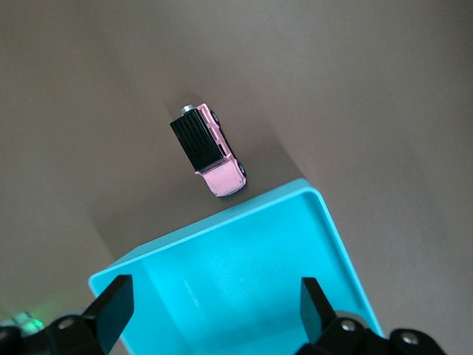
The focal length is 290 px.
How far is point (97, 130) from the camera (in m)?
0.43
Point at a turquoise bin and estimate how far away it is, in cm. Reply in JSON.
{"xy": [217, 281], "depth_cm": 44.7}
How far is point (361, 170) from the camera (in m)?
0.38
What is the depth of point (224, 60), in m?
0.38
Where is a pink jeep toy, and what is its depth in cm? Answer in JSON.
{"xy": [197, 129], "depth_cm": 35.9}
